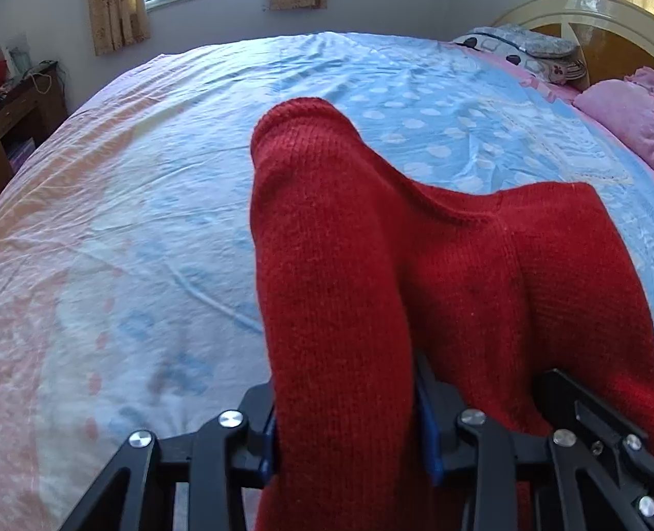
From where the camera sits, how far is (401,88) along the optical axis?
0.517 meters

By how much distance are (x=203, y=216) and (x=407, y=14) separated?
228.6 cm

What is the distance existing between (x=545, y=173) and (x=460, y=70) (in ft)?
1.850

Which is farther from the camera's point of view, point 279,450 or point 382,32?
point 382,32

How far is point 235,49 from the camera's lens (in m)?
0.878

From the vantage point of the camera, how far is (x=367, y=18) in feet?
5.398

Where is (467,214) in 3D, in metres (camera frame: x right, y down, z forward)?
(0.075, -0.028, 0.157)

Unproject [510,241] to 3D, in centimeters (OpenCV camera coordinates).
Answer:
(9.0, -1.3, 13.7)

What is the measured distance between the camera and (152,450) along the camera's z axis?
6.2 cm

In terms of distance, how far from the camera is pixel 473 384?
4.25 inches

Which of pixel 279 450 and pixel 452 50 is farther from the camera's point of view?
pixel 452 50

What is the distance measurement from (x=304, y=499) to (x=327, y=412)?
2.8cm

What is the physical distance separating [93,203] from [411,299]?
14.29 inches

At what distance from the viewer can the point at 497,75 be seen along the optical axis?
2.366 ft

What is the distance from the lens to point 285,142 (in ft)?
0.478

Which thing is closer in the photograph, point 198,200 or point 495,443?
point 495,443

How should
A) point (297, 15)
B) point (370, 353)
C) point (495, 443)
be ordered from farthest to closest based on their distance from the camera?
1. point (297, 15)
2. point (370, 353)
3. point (495, 443)

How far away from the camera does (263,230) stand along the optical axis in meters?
0.126

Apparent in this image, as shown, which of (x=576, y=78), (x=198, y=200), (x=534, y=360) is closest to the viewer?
(x=534, y=360)

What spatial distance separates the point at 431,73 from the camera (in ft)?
2.064

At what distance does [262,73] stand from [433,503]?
73.1 cm

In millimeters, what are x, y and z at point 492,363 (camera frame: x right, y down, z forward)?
(68, 40, 113)

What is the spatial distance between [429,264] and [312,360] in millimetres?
79
